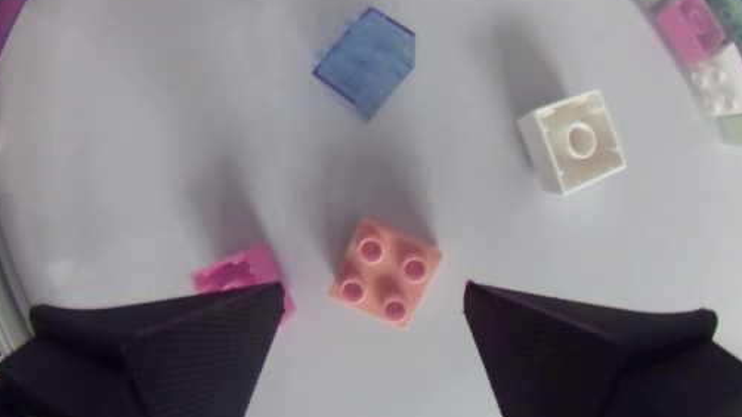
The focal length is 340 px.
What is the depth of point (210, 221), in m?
0.140
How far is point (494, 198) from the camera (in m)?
0.128
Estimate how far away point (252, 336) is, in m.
0.093
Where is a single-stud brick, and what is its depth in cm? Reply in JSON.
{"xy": [574, 141], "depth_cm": 10.6}
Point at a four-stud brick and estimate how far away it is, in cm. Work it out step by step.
Position in the image: (385, 274)
Opposite edges: (343, 254), (424, 290)
Size in the image = √((424 - 343)² + (290 - 254)²) = 89 px
Physical size ≈ 3.1 cm
Distance from the camera = focal length · physical size / size in the image = 340 · 3.1 / 89 = 11.8 cm
